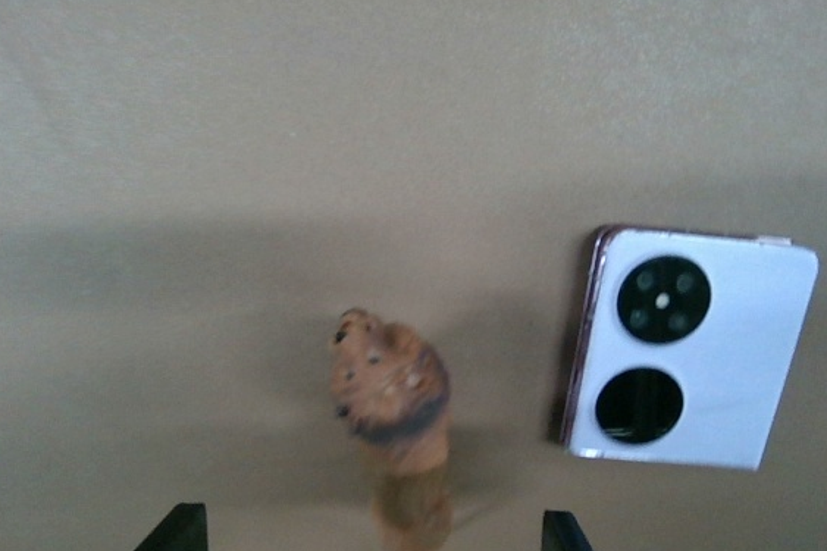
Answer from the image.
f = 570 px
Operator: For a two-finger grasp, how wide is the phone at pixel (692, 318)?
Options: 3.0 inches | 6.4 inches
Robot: 3.0 inches
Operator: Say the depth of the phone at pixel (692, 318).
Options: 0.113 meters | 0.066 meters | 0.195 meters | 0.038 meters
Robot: 0.195 meters
